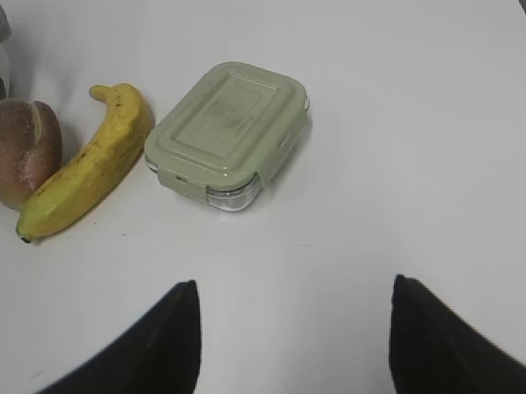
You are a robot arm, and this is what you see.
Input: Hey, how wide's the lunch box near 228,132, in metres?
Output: approximately 0.110 m
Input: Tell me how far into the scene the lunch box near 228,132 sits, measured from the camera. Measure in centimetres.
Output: approximately 39.8 cm
